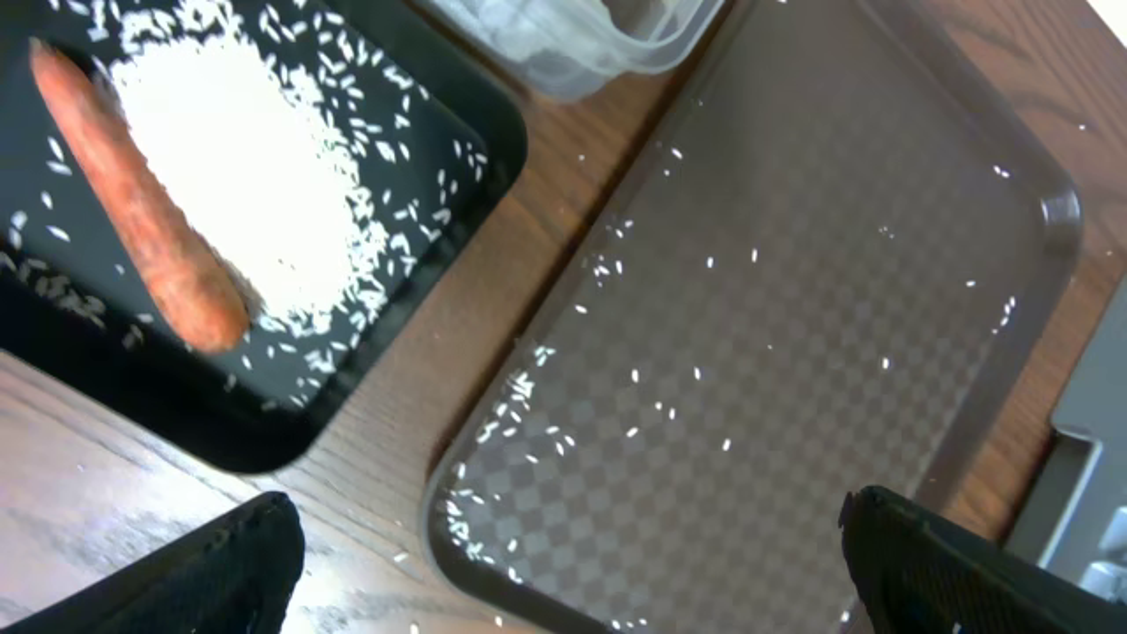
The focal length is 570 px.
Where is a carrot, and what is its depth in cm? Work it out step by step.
Pixel: (189, 284)
Edges: (45, 45), (228, 350)
Size in pixels = sqrt((228 - 45)^2 + (350 - 45)^2) = 356 px
Real size ≈ 13.1 cm
Distance from the camera = focal length * real size / size in pixels = 570 * 13.1 / 356 = 21.0 cm
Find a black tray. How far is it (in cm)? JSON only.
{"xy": [839, 222], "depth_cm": 34.0}
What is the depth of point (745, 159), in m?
0.318
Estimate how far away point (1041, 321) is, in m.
0.387
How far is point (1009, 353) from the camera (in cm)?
38.4
